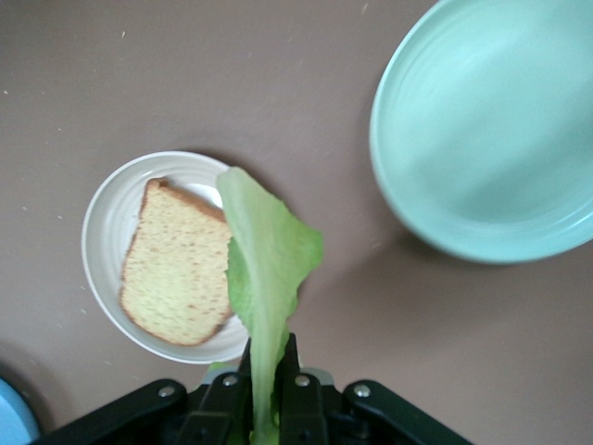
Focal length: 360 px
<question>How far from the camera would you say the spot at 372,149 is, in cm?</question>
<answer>About 26.2 cm</answer>
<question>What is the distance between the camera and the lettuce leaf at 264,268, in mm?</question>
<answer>About 135 mm</answer>
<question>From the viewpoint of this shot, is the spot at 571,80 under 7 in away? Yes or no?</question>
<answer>No</answer>
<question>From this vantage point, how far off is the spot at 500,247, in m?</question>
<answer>About 0.269 m</answer>
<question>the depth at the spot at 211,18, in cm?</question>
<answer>About 28.9 cm</answer>
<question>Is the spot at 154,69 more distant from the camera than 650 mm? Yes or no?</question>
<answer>No</answer>
